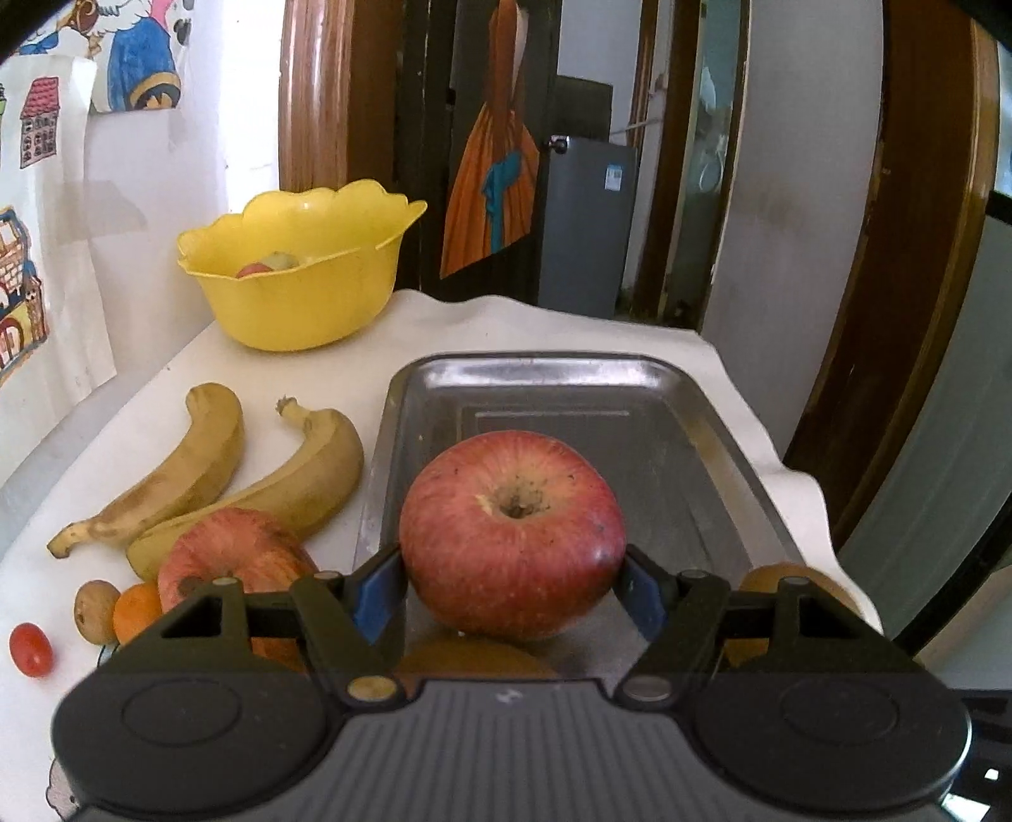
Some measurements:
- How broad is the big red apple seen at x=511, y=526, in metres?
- 0.063 metres
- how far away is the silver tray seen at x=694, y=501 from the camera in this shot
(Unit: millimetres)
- 239 millimetres
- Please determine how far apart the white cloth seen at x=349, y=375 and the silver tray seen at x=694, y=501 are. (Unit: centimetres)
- 25.3 centimetres
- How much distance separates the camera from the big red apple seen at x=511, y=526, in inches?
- 4.8 inches
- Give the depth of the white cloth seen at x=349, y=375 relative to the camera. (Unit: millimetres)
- 334 millimetres
